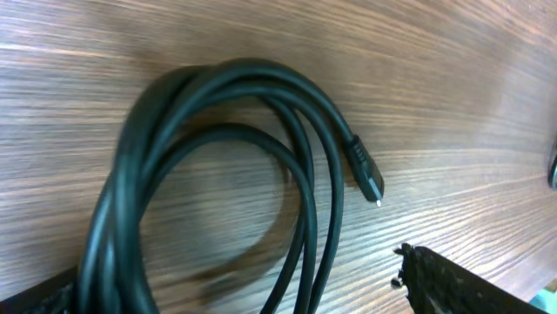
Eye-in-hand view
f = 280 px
I'd like to know the width of the plug located at (x=368, y=177).

Approximately 1.2 centimeters.

How far off is the plug located at (x=368, y=177) from whoever took this picture?

Maybe 13.5 centimeters.

